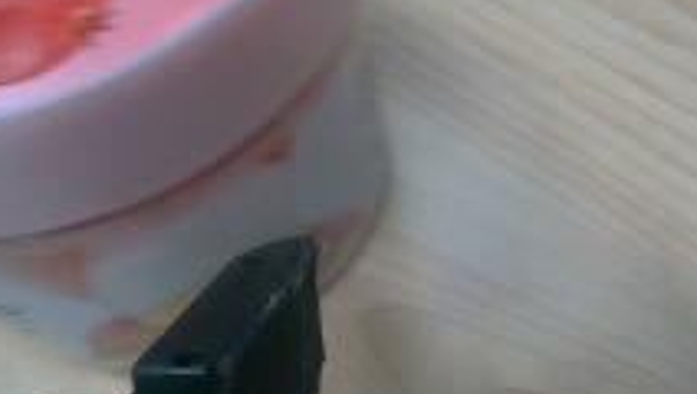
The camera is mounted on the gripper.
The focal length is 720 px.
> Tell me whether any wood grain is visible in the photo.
Yes, it is.
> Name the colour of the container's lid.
The lid is pink.
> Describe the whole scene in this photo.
A round container with a pink lid and a pale, patterned side stands on a light wooden surface, partly cut off at the left. A black gripper finger reaches up from the bottom edge in front of it. The picture is rather blurry.
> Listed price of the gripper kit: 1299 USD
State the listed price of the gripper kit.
1299 USD
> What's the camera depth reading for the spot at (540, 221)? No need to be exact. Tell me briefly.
About 0.14 m.
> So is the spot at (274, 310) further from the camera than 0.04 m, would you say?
yes
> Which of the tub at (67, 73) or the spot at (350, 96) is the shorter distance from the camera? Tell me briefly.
The tub at (67, 73).
